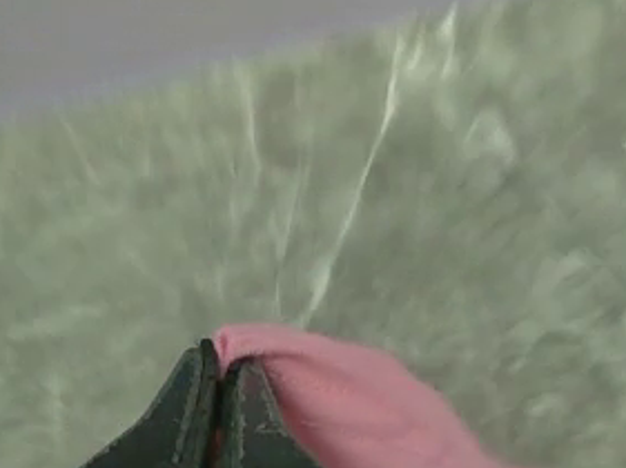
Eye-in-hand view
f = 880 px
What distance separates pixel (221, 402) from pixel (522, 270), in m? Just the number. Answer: 0.270
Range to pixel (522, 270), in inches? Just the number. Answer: 14.6
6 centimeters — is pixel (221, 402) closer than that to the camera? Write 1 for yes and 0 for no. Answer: 0
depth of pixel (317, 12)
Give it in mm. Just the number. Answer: 415
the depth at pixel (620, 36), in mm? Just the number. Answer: 423
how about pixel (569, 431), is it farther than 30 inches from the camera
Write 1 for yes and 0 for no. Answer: 0
